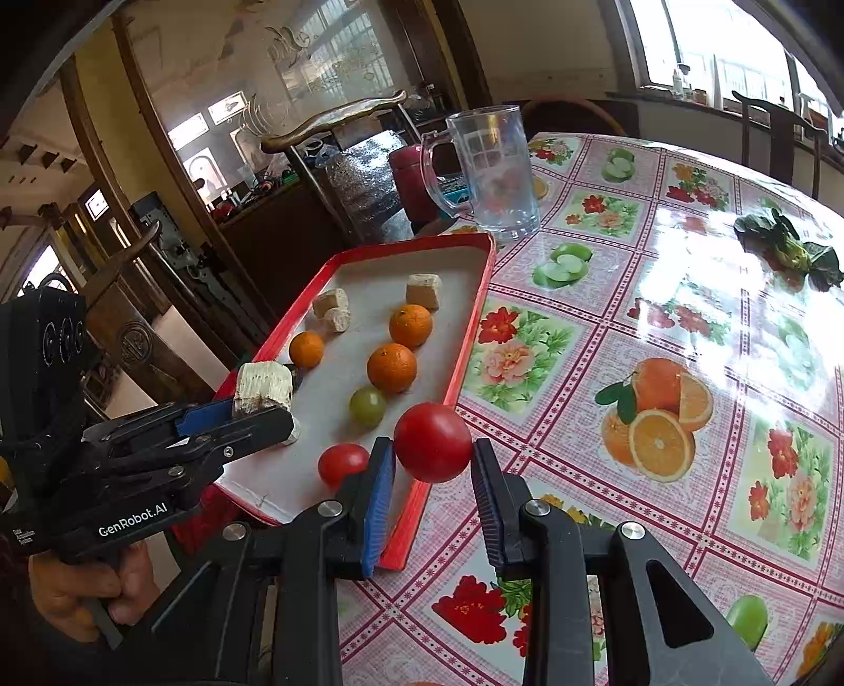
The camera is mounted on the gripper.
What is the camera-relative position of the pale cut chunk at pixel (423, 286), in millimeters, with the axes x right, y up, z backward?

[-6, 66, -278]

